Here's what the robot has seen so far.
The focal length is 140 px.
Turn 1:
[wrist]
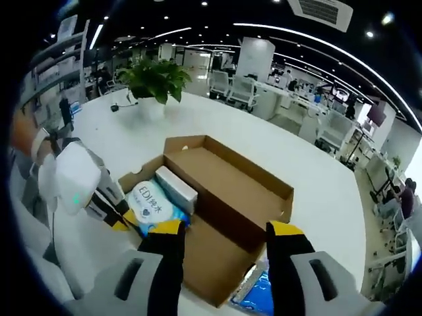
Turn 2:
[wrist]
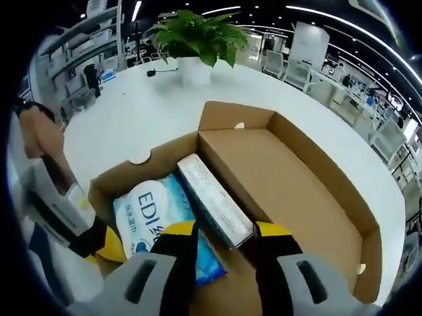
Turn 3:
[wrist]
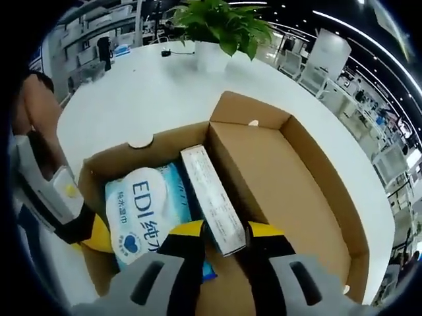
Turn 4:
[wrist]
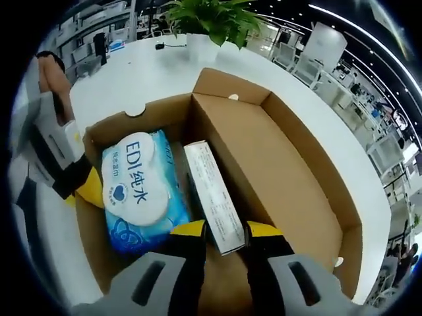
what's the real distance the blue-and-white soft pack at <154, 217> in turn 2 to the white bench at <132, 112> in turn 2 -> Roughly 38.6 cm in a straight line.
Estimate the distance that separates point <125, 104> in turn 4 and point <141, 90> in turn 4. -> The distance is about 6.8 cm.
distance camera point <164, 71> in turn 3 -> It's roughly 42.8 cm from the lens.
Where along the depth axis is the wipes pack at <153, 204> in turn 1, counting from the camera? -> 23.7 cm.
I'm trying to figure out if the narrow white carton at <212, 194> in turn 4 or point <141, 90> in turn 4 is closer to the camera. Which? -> That's the narrow white carton at <212, 194> in turn 4.
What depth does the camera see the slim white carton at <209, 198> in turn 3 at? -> 12.5 cm or so.
